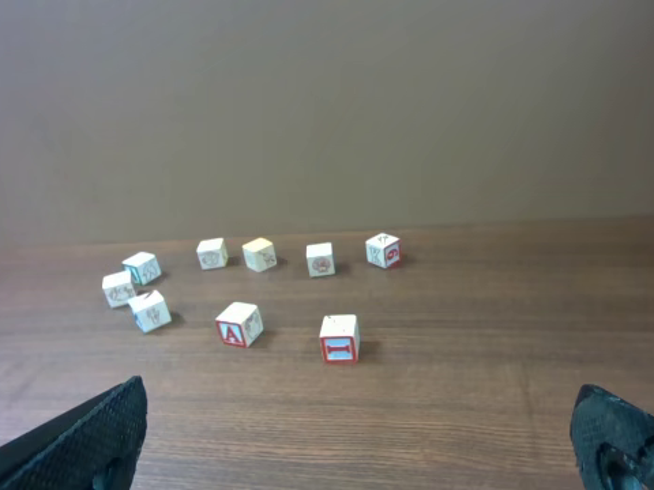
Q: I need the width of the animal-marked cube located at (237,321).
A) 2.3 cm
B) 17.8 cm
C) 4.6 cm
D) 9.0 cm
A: C)
